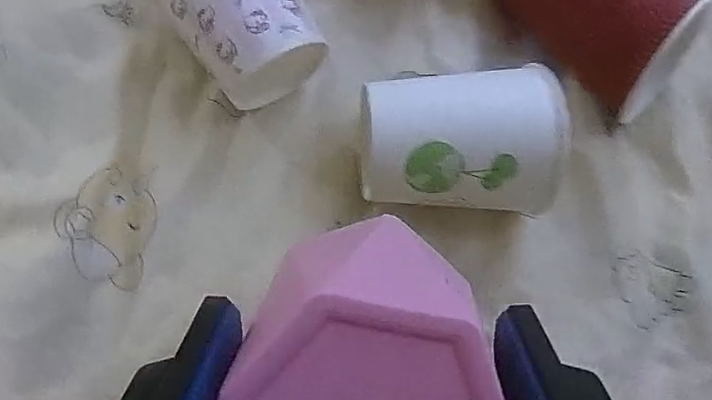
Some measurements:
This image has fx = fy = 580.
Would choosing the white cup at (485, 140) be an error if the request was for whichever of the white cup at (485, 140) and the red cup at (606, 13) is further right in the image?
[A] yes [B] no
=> [A]
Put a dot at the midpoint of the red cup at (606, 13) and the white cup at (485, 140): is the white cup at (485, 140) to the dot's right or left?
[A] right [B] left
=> [B]
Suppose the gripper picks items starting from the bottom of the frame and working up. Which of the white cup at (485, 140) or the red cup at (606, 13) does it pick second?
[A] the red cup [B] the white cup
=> [A]
